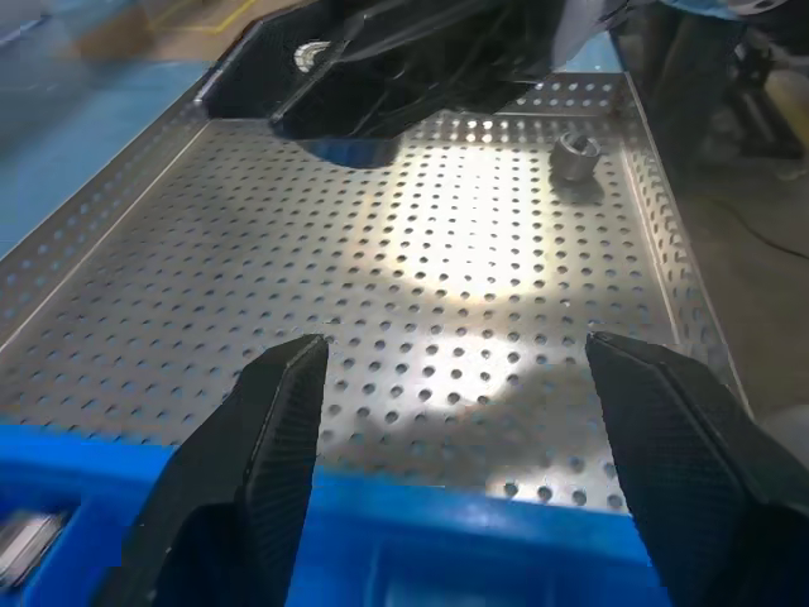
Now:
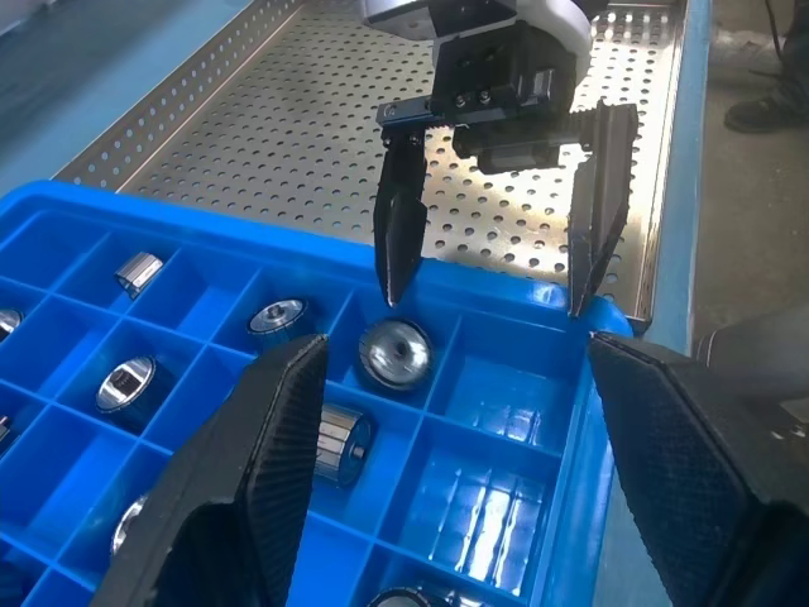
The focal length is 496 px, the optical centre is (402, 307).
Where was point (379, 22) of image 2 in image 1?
moved
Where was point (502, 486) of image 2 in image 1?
out of view
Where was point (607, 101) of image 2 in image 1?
[583, 216]
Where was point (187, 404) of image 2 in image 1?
out of view
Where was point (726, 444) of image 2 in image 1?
on the gripper
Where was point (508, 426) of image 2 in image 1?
out of view
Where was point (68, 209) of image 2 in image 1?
out of view
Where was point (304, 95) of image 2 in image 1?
[232, 225]
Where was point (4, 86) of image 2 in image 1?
out of view
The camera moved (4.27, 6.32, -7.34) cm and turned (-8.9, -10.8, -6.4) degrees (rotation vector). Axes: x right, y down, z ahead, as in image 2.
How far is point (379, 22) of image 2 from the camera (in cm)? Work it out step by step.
In image 1: it moved, so can't triangulate
Depth by eye ≈ 16.8 cm
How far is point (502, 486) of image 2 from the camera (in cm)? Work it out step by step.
In image 1: out of view, so can't triangulate
Depth by eye ≈ 21.4 cm
